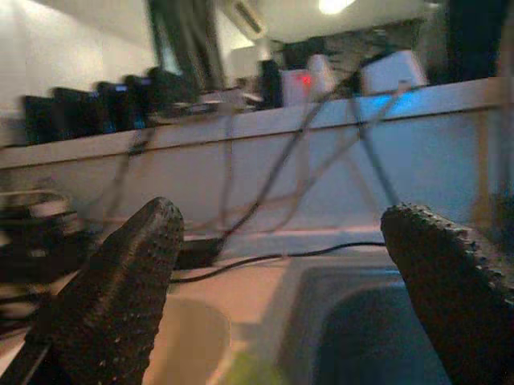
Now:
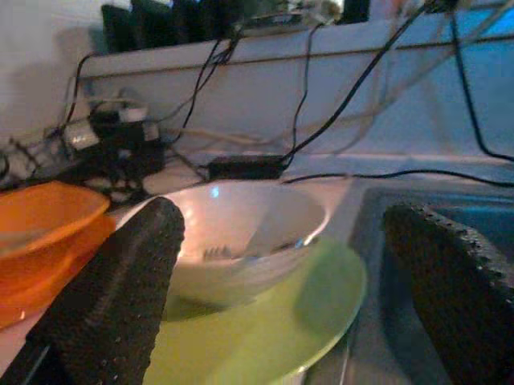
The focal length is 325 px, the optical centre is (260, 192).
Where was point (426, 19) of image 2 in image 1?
[334, 104]
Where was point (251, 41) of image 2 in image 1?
[173, 128]
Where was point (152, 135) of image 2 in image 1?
[74, 228]
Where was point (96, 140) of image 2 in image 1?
[6, 240]
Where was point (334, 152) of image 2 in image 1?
[268, 232]
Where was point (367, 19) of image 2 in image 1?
[281, 106]
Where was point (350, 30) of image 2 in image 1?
[267, 115]
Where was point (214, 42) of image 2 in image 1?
[138, 130]
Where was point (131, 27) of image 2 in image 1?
[52, 118]
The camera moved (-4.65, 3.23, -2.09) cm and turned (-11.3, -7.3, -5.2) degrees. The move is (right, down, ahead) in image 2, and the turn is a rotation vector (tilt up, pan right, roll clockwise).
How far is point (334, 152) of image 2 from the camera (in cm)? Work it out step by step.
Same point in image 1: (268, 232)
Lens distortion: small
Corrected for the turn = (268, 232) rotated by (11.3, 7.3, 5.2) degrees = (309, 170)
Shift in x = 309 - 334 = -25 px
Pixels from centre = 309 - 260 = 49 px
Depth = (focal length · move right - pixels from centre · move ahead) / shift = (325 · (-4.65) - 49 · (-2.09)) / (-25) = (-1511.25 - (-102.41)) / (-25) = -1408.84 / (-25) = 56.4 cm
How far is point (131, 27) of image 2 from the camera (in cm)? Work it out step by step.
Same point in image 1: (52, 118)
Lens distortion: small
Corrected for the turn = (52, 118) rotated by (11.3, 7.3, 5.2) degrees = (104, 37)
Shift in x = 104 - 131 = -27 px
Pixels from centre = 104 - 260 = -156 px
Depth = (focal length · move right - pixels from centre · move ahead) / shift = (325 · (-4.65) - (-156) · (-2.09)) / (-27) = (-1511.25 - 326.04) / (-27) = -1837.29 / (-27) = 68.0 cm
